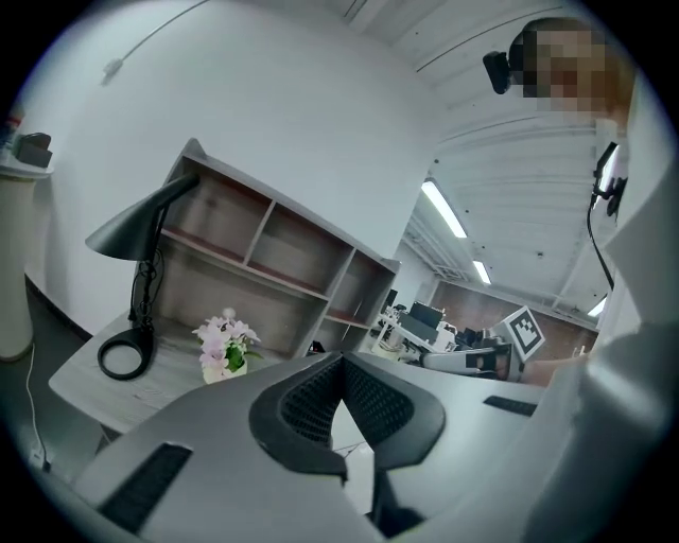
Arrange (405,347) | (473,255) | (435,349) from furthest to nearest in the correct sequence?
(405,347)
(473,255)
(435,349)

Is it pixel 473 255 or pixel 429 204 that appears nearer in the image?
pixel 429 204

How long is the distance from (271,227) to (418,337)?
8.870ft

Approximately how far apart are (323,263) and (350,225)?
0.22 m

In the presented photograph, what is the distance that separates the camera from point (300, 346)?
2.003 ft

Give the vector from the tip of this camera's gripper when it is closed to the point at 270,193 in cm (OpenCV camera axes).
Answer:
(-20.9, -28.4, 30.4)

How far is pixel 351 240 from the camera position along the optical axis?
1.916ft

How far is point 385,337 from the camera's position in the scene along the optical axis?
3.40m

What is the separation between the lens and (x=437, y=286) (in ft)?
17.00

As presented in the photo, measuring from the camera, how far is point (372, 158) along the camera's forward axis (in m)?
0.68

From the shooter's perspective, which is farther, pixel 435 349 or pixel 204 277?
pixel 435 349

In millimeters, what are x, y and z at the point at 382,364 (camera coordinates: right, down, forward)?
(27, 58, 92)

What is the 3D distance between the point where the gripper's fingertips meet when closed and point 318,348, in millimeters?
618

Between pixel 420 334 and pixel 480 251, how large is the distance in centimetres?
234.6

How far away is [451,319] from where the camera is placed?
170.78 inches

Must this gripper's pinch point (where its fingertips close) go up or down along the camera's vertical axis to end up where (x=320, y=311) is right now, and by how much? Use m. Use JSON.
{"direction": "down", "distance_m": 0.091}

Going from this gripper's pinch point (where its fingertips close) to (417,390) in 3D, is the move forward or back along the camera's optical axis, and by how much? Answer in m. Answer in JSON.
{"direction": "back", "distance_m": 0.050}

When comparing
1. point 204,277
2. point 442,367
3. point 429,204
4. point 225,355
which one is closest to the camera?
point 442,367

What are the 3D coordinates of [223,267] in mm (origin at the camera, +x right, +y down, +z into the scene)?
(-410, -18, 492)

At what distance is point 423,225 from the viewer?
9.645ft

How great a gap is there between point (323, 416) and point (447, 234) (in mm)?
3720

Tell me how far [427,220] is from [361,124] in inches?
107.69

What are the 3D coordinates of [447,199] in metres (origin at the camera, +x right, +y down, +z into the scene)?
(1.274, -0.869, 1.596)

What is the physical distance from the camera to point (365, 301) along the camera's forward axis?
0.79 meters

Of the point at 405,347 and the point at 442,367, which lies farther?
the point at 405,347

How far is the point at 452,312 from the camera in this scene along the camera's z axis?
14.482 feet

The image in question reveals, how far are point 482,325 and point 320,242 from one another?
17.284 feet
